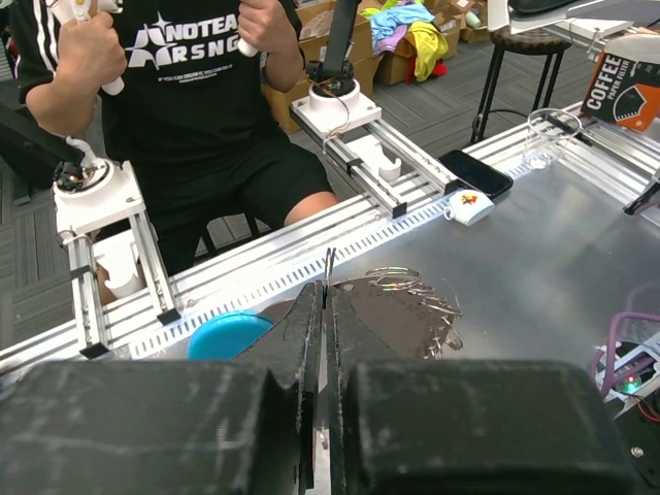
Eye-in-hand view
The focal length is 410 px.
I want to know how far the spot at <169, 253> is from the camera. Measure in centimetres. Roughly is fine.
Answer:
91 centimetres
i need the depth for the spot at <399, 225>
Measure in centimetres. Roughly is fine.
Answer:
71 centimetres
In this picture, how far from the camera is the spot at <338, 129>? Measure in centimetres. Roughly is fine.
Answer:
83 centimetres
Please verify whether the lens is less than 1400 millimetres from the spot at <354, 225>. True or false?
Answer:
true
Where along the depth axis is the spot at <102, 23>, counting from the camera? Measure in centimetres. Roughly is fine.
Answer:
58 centimetres
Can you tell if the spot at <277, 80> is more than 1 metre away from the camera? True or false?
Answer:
false
